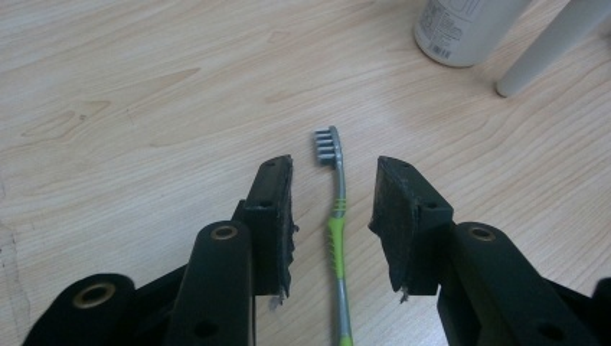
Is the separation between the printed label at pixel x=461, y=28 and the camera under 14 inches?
Yep

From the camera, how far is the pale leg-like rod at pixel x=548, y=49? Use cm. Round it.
The pale leg-like rod at pixel x=548, y=49 sits about 21 centimetres away.

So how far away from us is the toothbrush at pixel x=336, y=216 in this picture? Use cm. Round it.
Its depth is about 20 centimetres.

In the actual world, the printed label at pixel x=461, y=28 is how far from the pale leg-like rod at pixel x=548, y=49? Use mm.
Looks like 58 millimetres.

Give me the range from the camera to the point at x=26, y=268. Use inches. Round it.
Estimated at 7 inches.

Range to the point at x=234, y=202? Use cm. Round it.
Roughly 21 centimetres from the viewpoint.

